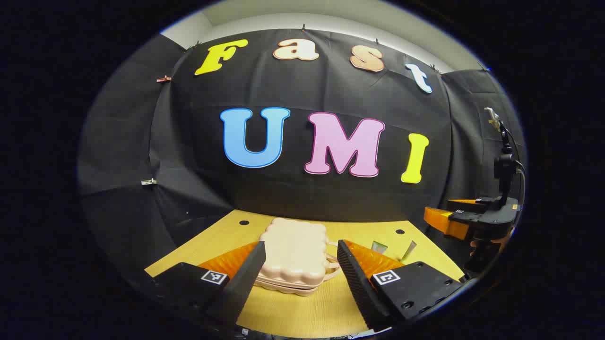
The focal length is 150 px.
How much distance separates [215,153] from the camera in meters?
0.67

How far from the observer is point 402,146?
636mm

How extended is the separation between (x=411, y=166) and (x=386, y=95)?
1.467 feet

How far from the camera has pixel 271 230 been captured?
455mm

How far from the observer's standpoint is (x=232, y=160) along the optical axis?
671mm

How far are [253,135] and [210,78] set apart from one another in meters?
0.50

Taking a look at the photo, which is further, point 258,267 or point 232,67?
point 232,67

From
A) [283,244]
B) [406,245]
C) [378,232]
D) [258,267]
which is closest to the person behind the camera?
[258,267]

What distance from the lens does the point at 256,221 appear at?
0.75m

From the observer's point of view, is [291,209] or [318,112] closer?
[318,112]

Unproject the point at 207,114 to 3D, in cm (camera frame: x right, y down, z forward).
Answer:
(-47.7, -33.2, 60.4)

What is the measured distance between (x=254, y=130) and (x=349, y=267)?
0.67m

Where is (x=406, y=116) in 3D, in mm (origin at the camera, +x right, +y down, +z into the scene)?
(546, -331, 598)

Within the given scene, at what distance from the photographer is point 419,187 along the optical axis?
2.256ft

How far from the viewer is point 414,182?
682 millimetres

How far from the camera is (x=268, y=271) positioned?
28.5 cm

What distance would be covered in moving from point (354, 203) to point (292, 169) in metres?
0.37
